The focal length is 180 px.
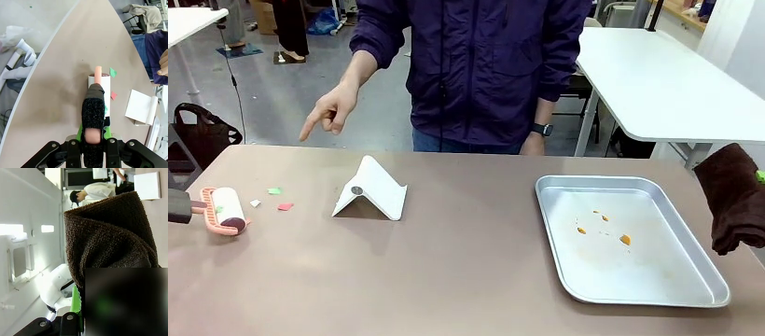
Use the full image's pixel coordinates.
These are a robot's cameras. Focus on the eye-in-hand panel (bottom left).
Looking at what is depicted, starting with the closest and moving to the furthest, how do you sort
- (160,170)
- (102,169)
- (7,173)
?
(160,170) < (7,173) < (102,169)

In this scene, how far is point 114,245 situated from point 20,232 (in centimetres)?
329.5

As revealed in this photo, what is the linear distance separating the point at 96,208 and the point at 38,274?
12.790ft

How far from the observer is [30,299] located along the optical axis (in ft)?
11.032

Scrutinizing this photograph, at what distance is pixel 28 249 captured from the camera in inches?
136.18

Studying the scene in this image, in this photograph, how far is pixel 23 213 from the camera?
327.8 centimetres

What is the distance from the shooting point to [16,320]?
279.1 cm

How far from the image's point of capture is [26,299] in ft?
10.611

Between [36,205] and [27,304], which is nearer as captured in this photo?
[27,304]

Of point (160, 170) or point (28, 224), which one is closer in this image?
point (160, 170)

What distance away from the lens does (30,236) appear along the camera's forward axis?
3.523m

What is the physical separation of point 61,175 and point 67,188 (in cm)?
42.5

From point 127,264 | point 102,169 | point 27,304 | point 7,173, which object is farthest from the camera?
point 102,169

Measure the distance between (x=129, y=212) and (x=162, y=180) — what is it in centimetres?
61.0

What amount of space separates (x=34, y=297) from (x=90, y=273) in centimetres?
371.1

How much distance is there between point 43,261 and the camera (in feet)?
13.656

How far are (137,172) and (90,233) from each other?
1.068 m

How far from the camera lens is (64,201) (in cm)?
525.1

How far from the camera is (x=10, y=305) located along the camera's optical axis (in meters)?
2.599

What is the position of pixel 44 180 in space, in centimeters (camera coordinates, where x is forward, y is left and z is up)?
(424.7, 99.6, 179.5)

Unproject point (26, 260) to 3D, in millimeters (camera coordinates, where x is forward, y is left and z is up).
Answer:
(3349, 1092, -169)

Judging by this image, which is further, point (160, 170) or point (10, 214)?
point (10, 214)

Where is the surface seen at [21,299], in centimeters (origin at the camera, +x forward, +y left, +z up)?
(304.5, 110.9, -86.3)
